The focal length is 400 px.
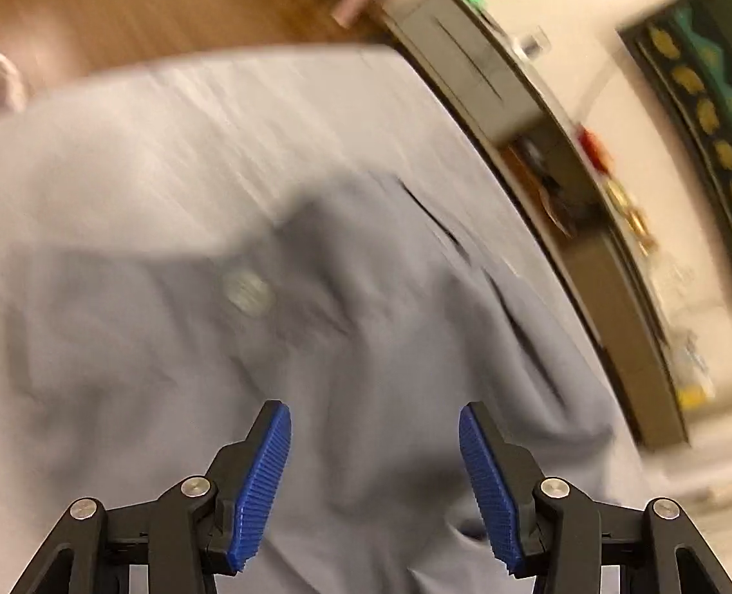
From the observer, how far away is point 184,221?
0.187 metres

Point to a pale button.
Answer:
(245, 289)

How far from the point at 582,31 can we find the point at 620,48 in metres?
0.169

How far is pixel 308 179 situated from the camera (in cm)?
26.4

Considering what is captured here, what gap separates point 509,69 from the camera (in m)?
1.181

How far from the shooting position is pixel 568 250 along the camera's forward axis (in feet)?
4.608

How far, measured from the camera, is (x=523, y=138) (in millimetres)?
1423

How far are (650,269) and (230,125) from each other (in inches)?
72.87

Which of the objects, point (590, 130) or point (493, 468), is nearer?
point (493, 468)

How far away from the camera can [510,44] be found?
1.220 metres

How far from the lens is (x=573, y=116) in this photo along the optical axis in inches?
55.61

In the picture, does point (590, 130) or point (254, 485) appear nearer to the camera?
point (254, 485)

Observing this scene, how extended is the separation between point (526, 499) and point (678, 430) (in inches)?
83.72

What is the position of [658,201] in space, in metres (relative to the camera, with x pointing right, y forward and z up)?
(1.279, 1.384, 0.429)

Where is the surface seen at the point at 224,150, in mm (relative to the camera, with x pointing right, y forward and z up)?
(-86, 221, 89)

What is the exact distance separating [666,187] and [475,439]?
184.6cm

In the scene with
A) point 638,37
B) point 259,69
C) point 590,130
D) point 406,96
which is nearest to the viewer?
point 259,69

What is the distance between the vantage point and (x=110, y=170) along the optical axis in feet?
0.545

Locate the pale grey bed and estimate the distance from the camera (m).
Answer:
(132, 164), 0.176 m
